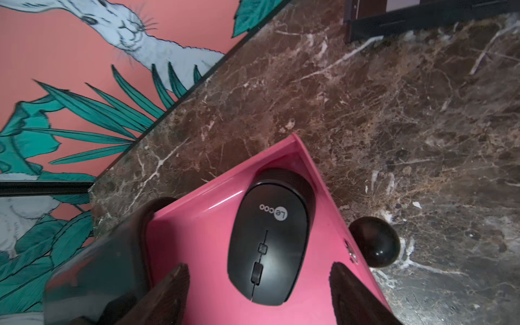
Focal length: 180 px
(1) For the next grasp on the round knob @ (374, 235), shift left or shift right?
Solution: right
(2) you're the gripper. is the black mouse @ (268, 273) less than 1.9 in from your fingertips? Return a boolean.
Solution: true
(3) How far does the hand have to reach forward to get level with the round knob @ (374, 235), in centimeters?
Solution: approx. 2.4 cm
